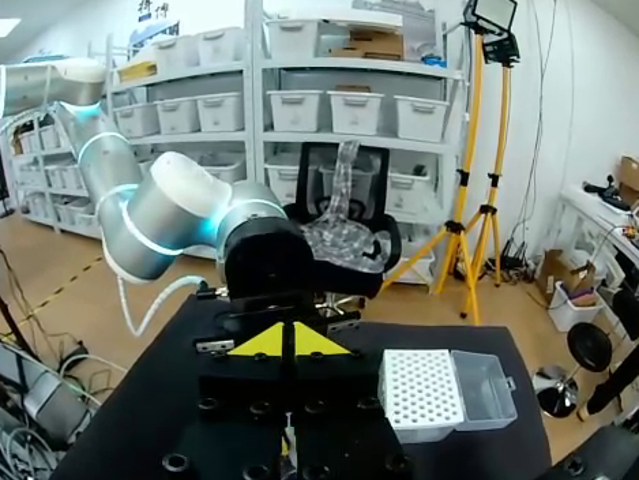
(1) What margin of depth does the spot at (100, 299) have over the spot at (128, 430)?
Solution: 123.7 cm
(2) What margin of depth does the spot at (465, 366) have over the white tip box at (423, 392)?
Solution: 6.4 cm
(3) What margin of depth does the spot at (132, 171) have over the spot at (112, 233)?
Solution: 6.4 cm
